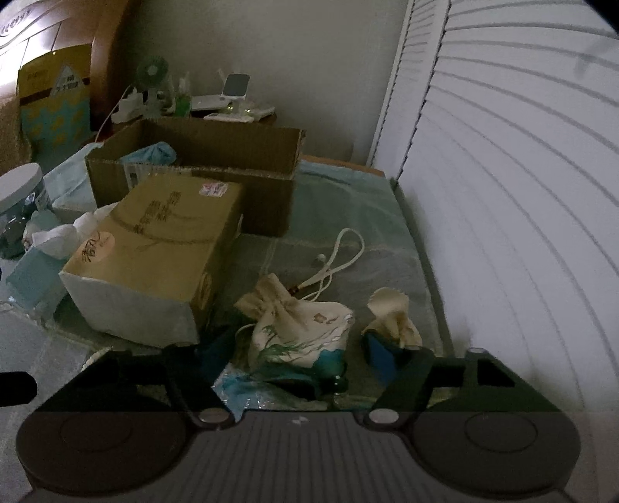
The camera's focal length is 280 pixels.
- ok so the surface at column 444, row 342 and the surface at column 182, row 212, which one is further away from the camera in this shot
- the surface at column 444, row 342
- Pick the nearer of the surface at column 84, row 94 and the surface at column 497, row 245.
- the surface at column 497, row 245
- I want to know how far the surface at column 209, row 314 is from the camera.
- roughly 17.7 cm
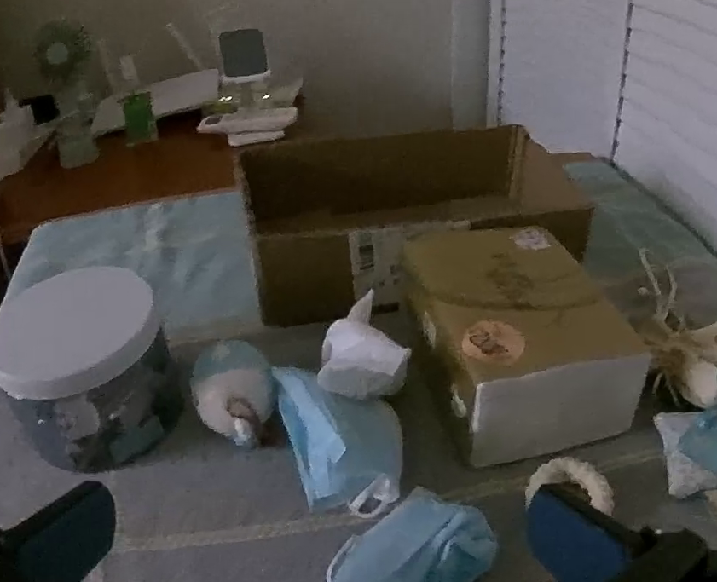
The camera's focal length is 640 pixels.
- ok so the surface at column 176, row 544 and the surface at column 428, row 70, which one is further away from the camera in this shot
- the surface at column 428, row 70
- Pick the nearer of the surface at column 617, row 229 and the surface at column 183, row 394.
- the surface at column 183, row 394
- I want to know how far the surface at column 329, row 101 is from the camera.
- roughly 106.9 cm
